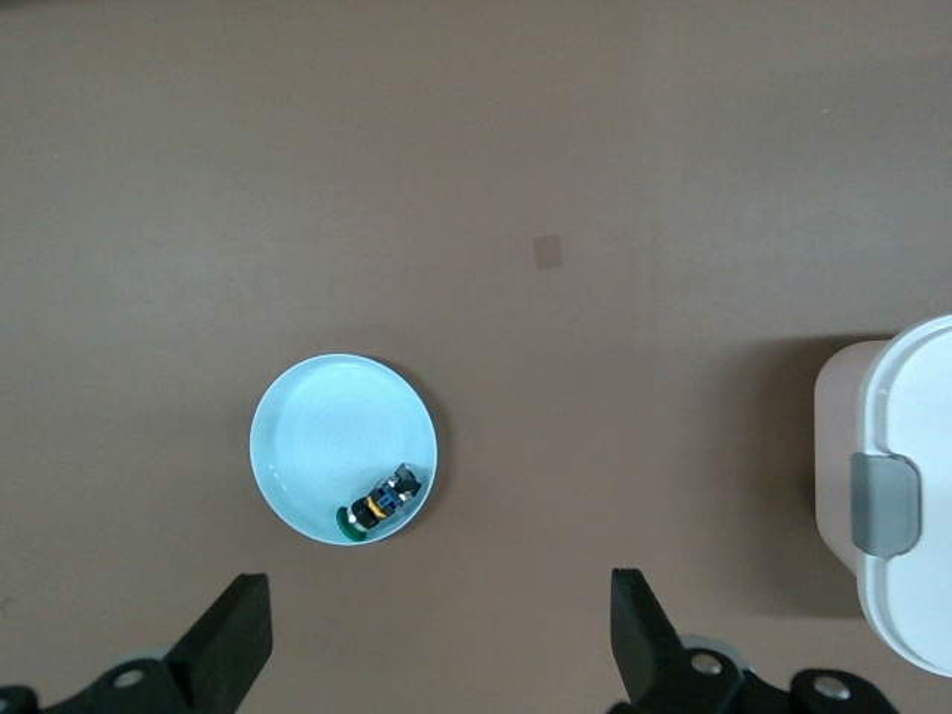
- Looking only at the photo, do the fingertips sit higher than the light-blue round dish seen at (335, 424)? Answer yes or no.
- No.
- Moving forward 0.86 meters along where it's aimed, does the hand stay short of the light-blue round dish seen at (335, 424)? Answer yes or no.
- no
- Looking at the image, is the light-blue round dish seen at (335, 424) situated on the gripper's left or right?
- Going by the photo, left.
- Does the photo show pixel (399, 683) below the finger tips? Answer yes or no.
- Yes.
